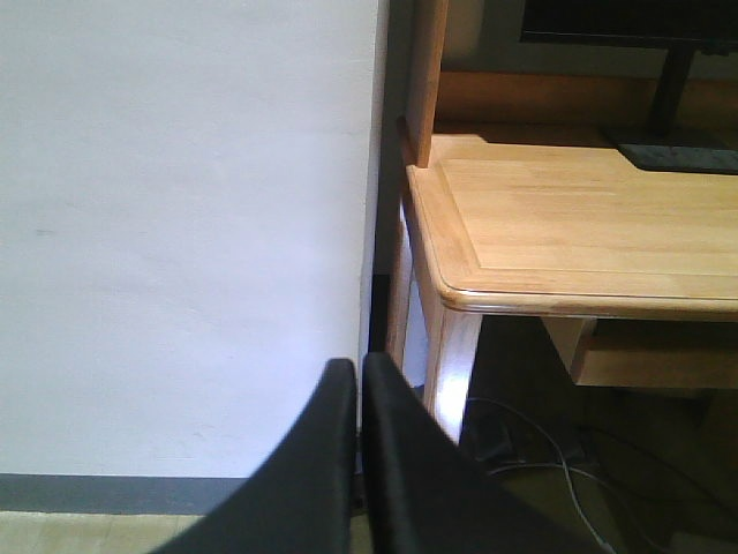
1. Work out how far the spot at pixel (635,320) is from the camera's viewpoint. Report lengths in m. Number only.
0.573
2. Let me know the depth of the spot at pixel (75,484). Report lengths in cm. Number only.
104.1
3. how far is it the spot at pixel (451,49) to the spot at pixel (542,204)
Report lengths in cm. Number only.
37.1
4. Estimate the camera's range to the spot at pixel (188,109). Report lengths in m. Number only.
0.714
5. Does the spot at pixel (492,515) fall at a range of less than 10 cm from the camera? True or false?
true
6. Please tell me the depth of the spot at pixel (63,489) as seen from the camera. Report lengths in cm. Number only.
104.2
